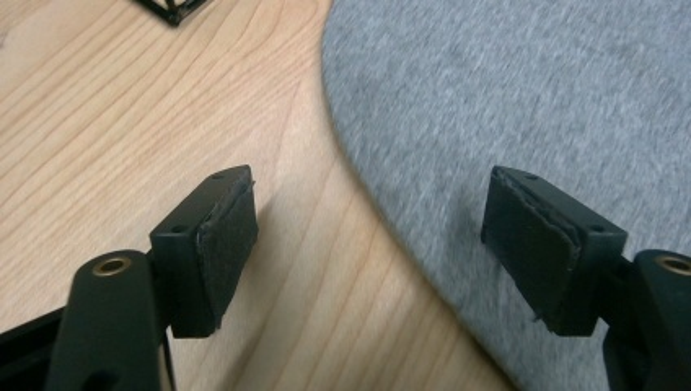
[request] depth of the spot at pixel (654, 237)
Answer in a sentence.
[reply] It's about 10.5cm away.
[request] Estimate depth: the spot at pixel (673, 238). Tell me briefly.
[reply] Maybe 10.5cm.
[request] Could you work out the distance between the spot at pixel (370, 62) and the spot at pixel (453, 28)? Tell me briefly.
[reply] Best guess: 3.5cm.
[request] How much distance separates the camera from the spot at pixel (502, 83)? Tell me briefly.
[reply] Around 12.2cm.
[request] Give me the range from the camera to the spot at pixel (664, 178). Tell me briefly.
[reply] Estimated at 11.2cm.
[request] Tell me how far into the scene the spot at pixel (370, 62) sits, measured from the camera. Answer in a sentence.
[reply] The spot at pixel (370, 62) sits about 12.5cm away.
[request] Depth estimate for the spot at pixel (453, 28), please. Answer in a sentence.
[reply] The spot at pixel (453, 28) sits about 13.0cm away.
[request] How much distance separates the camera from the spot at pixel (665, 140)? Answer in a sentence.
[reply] I'd say 11.7cm.
